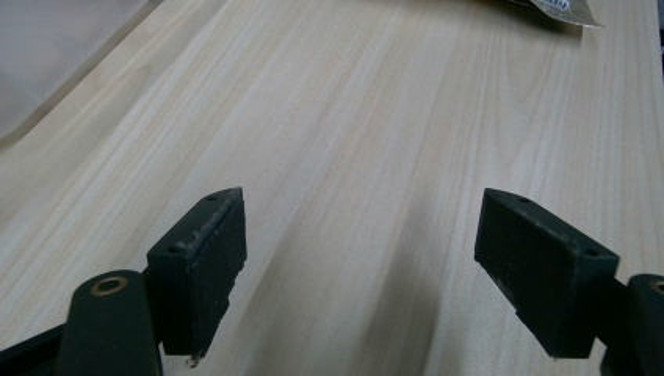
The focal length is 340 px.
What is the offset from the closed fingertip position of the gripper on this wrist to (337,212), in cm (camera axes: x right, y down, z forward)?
(-0.8, 0.3, 1.7)

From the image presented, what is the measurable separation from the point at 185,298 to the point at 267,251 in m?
0.057

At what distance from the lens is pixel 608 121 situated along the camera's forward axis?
0.157 m

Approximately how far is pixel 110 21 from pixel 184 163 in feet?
0.259

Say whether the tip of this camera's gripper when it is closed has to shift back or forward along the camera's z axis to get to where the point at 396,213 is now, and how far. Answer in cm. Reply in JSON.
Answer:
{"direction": "forward", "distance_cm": 1.8}

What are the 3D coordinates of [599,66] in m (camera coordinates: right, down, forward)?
(0.139, -0.062, 0.173)

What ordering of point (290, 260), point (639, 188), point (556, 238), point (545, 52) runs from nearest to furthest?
point (556, 238)
point (290, 260)
point (639, 188)
point (545, 52)

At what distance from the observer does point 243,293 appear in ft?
0.376

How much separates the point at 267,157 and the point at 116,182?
0.058 meters

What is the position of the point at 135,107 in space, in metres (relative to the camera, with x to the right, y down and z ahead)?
(-0.085, -0.035, 0.147)

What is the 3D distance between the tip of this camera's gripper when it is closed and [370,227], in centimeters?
1.8

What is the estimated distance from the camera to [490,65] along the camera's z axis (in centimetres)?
16.9

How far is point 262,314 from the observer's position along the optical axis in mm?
112

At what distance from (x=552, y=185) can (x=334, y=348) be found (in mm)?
109

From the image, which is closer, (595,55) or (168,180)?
(168,180)

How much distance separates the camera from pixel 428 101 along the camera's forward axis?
0.514ft

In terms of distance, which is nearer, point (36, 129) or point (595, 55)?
point (36, 129)

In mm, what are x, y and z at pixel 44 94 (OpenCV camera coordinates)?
(-117, -38, 137)

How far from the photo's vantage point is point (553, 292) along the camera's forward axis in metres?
0.069

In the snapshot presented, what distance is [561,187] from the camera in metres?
0.140

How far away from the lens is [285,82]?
0.157 metres

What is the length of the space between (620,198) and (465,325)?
0.089 metres

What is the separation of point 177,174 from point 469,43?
0.512ft

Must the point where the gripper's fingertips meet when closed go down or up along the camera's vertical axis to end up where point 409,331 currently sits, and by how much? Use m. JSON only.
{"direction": "down", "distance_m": 0.041}

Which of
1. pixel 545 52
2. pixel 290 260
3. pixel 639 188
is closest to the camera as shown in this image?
pixel 290 260

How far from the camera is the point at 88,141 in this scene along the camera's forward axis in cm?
13.8
